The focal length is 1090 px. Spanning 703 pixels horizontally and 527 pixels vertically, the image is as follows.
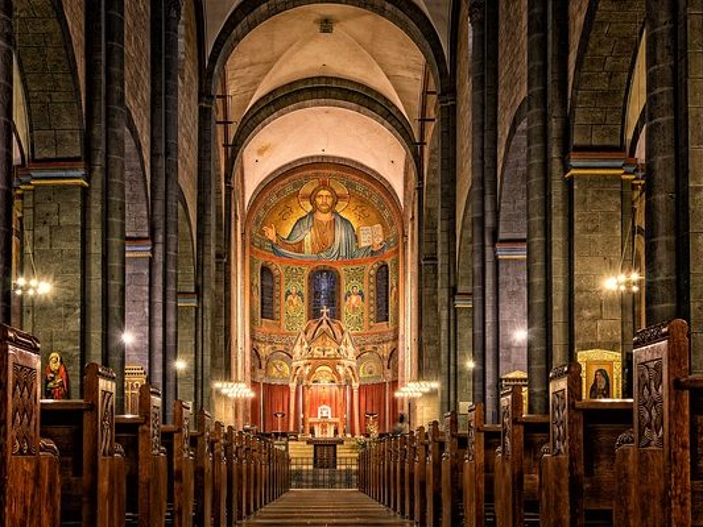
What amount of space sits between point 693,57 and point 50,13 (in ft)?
23.5

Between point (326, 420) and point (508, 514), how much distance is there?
109ft

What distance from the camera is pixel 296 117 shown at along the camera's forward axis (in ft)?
121

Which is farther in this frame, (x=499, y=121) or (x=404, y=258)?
(x=404, y=258)

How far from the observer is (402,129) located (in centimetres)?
3295

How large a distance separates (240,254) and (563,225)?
25112mm

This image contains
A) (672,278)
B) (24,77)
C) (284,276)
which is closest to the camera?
(672,278)

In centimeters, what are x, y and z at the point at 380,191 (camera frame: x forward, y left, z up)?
(4173, -111, 276)

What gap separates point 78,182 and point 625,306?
320 inches

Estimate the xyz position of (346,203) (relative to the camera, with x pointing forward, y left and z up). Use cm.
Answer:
(4291, 21, 237)

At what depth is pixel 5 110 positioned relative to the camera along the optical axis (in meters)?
9.33

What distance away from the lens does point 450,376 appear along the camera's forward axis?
23.6 m

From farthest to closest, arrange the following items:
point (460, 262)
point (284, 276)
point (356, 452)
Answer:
point (284, 276) → point (356, 452) → point (460, 262)

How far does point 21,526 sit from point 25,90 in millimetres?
10406

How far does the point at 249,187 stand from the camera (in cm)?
4005

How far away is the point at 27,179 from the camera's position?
13936 mm

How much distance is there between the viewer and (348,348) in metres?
41.4

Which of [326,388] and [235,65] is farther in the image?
[326,388]

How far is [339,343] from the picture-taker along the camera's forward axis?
41.2m

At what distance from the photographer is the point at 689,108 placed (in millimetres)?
9250

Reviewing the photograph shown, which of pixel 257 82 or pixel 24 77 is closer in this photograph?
pixel 24 77

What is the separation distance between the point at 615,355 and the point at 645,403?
10335mm

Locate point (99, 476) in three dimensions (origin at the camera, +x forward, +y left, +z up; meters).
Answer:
(6.35, 1.48, -1.25)
